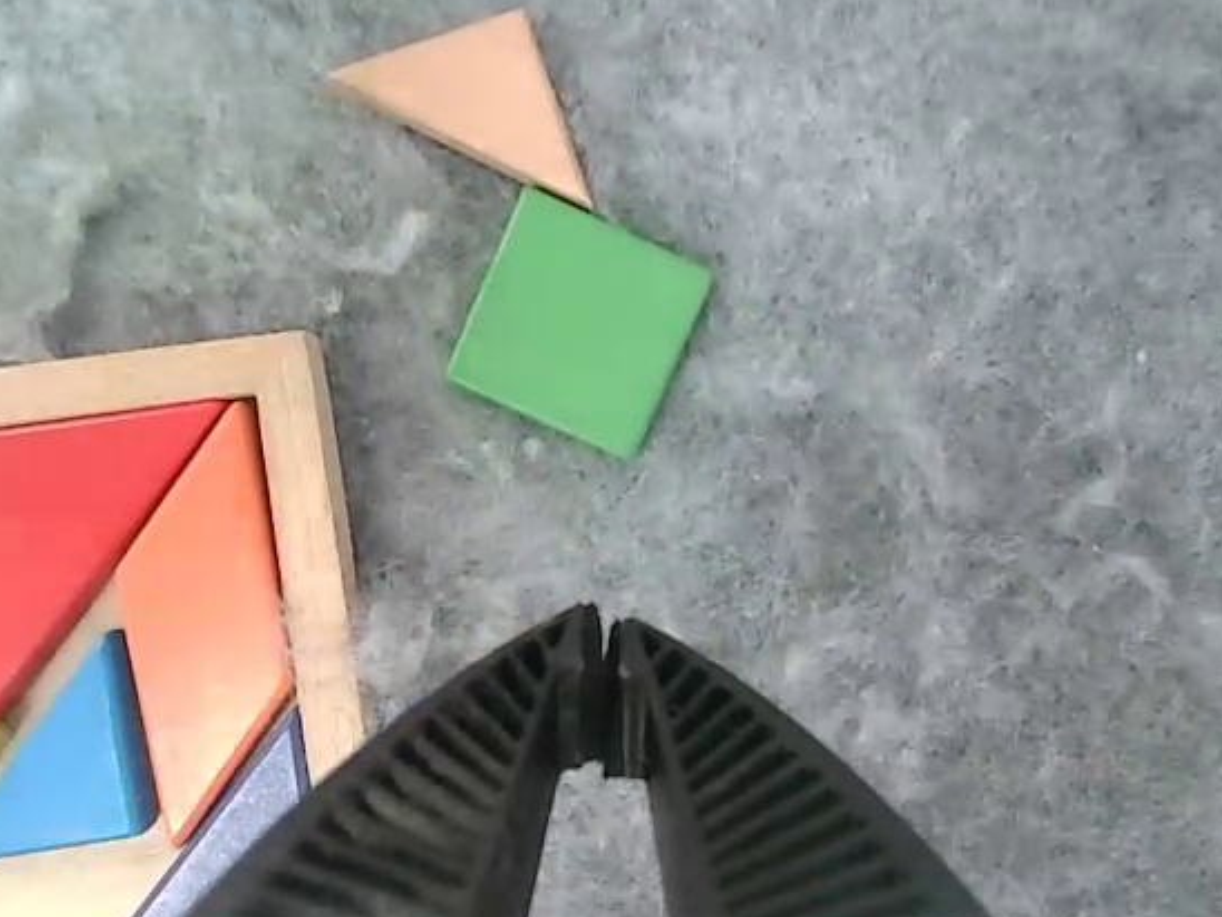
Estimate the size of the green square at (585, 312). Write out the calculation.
Physical span ≈ 3.6 cm
Opposite edges: (538, 420), (622, 228)
Span in the image = √((622 − 538)² + (420 − 228)²) = 210 px
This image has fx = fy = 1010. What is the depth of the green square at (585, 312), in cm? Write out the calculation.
Distance = focal length × physical span / span in the image = 1010 × 3.6 / 210 = 17.3 cm
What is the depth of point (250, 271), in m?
0.179
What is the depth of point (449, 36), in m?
0.170
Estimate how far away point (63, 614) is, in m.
0.171
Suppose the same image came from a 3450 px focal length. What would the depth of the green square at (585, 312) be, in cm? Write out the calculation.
Distance = focal length × physical span / span in the image = 3450 × 3.6 / 210 = 59.1 cm
